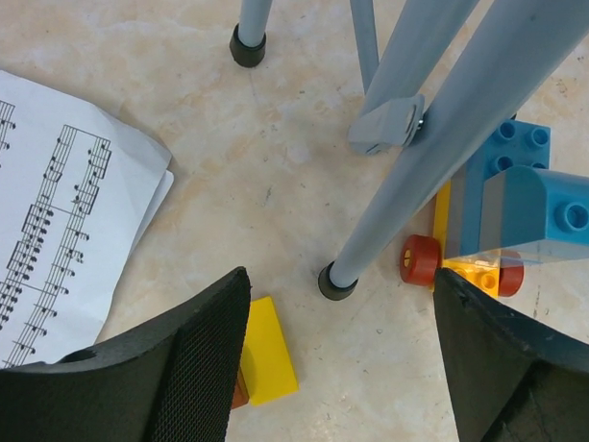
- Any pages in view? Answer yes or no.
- Yes
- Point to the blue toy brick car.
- (543, 207)
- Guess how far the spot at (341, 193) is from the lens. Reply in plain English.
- Its depth is about 23.8 centimeters.
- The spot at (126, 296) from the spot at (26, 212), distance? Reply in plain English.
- My estimate is 6.5 centimeters.
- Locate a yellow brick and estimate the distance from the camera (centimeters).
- (269, 350), 21.0 centimeters
